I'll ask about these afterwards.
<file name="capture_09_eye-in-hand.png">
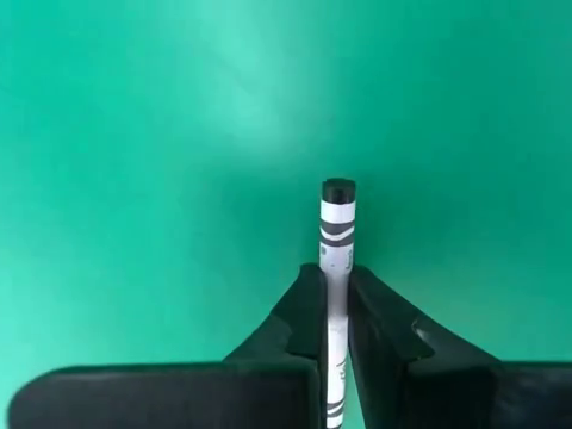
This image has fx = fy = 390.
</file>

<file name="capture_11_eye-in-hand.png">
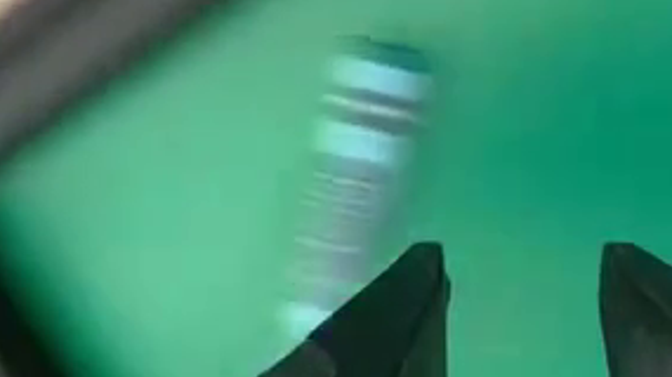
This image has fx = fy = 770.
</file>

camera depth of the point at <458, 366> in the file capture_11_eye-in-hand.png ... 148 mm
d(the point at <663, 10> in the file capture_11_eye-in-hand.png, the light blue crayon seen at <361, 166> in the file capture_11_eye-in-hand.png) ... 61 mm
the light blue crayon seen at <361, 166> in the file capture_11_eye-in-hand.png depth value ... 146 mm
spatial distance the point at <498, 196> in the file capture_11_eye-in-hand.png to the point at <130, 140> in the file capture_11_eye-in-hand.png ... 76 mm
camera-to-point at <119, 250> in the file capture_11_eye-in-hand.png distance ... 171 mm
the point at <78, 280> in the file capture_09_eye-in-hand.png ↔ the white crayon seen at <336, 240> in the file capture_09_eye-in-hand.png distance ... 99 mm
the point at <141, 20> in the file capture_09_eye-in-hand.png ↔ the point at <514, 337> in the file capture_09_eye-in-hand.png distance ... 145 mm
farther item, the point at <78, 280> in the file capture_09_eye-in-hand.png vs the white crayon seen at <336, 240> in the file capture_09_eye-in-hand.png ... the point at <78, 280> in the file capture_09_eye-in-hand.png
